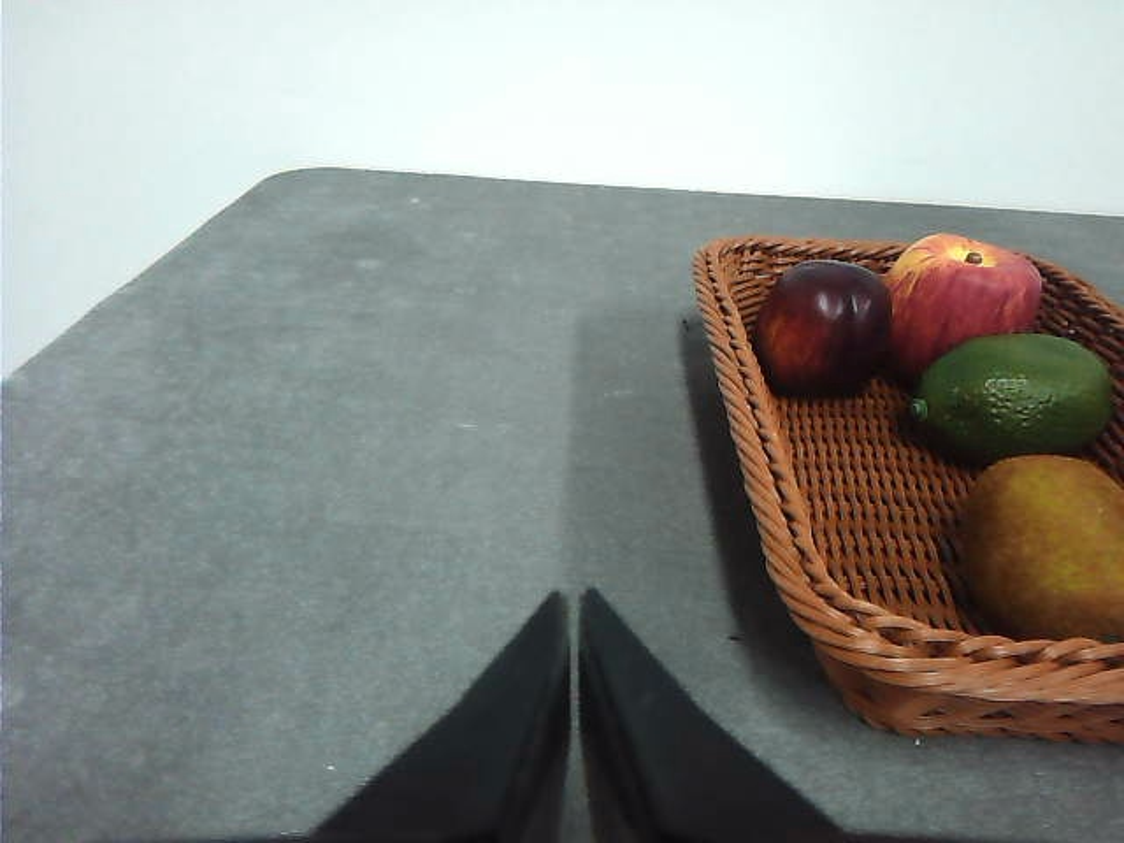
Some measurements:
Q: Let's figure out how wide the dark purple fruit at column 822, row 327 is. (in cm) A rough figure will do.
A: ~6 cm
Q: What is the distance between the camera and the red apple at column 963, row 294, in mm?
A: ~357 mm
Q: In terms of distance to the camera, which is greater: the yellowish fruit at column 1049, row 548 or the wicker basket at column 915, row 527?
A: the wicker basket
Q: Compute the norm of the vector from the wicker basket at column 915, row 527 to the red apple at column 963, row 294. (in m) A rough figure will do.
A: ~0.12 m
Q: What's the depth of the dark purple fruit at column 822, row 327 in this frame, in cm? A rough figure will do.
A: ~36 cm
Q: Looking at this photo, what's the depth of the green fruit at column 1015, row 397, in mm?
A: ~318 mm
